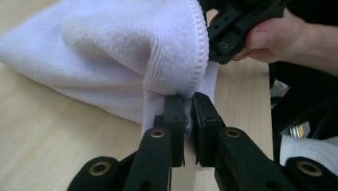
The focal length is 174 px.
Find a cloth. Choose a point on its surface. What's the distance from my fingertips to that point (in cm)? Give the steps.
Where the fingertips would meet: pixel (183, 107), depth ≈ 11.4 cm
Cloth: pixel (119, 51), depth ≈ 9.9 cm
Ahead = object depth − fingertip depth = 9.9 − 11.4 = -1.5 cm
Right of the fingertips ≈ -3.8 cm
Down from the fingertips ≈ -3.3 cm
Total distance = √(ahead² + right² + down²) = √((-1.5)² + (-3.8)² + (-3.3)²) = 5.3 cm
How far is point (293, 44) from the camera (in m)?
0.163
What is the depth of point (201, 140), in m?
0.078
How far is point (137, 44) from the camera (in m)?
0.094
